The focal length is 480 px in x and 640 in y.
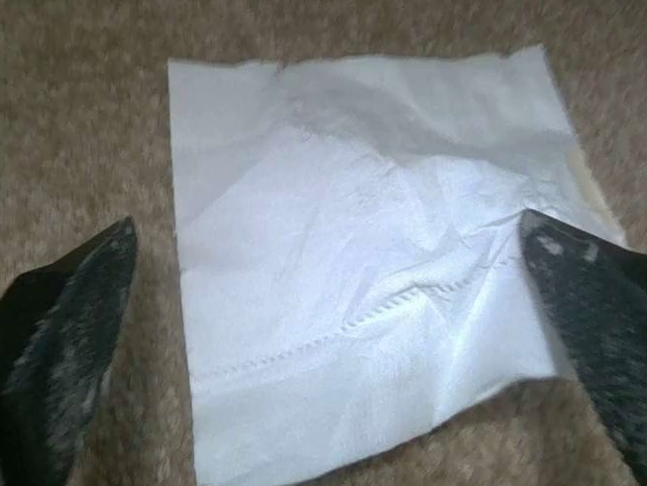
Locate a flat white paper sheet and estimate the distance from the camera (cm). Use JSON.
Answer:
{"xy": [363, 262], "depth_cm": 12.7}

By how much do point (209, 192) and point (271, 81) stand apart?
0.038 meters

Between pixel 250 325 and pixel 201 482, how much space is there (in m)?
0.030

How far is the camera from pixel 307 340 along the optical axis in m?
0.121

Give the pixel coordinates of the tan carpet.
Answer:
(7, 191)

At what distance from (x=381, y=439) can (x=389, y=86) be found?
0.286ft

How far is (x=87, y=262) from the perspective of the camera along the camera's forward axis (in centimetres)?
9.3

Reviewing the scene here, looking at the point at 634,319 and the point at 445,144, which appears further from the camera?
the point at 445,144

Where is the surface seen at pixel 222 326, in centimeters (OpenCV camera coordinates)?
(-2.6, 1.6, 12.3)

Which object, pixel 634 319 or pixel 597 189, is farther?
pixel 597 189

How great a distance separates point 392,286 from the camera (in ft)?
0.406

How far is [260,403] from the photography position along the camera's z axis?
0.117 metres

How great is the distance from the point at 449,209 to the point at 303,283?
0.041 m

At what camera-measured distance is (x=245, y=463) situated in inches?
4.50

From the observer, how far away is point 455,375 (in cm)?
12.0

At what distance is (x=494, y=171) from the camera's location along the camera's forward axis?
0.443 feet

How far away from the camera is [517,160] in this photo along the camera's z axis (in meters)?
0.151

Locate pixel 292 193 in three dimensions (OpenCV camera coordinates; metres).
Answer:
(-0.009, -0.011, 0.136)
